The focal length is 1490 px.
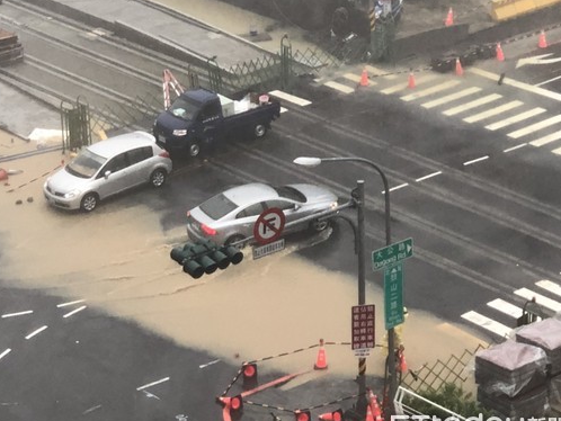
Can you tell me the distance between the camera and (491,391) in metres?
30.5

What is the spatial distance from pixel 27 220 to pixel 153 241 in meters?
3.90

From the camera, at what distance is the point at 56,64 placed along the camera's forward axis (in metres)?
53.0

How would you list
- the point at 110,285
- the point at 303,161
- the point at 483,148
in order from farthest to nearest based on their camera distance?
1. the point at 483,148
2. the point at 110,285
3. the point at 303,161

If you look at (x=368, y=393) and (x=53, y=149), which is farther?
(x=53, y=149)

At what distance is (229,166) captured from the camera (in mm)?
44189

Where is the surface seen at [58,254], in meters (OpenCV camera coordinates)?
(-5.81, 1.16, 38.96)

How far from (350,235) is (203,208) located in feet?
13.2

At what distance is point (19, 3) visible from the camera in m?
58.9

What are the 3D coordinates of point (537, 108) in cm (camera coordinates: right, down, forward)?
(823, -326, 4785)

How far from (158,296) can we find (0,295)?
3.91 metres

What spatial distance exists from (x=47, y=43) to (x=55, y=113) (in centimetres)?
729

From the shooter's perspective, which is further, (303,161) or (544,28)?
(544,28)

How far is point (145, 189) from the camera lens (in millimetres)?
42693

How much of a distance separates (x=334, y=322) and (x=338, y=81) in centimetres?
1648

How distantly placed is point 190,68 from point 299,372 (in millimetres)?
20617

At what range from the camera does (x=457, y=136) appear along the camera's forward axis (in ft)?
150

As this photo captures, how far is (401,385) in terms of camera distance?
32147 millimetres

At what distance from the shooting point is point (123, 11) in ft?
186

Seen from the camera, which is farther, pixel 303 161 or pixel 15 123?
pixel 15 123

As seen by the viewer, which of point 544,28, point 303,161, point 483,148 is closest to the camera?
point 303,161

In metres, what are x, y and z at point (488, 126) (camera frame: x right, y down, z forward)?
(6.44, -2.60, 46.39)

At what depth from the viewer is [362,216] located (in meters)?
29.8
